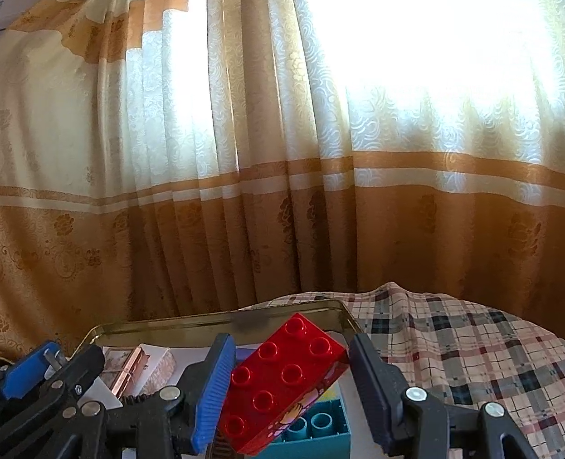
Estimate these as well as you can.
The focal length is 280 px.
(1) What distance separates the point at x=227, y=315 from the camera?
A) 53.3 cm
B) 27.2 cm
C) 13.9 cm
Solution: B)
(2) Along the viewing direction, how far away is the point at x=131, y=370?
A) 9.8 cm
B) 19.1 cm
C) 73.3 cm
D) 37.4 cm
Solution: B)
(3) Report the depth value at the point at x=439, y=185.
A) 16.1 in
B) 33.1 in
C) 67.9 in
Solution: A)
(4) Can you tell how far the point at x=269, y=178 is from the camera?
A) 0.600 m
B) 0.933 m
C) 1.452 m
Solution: A)
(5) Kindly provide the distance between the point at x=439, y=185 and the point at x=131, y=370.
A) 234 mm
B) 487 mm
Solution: B)
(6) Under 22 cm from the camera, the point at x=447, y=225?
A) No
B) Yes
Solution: A)
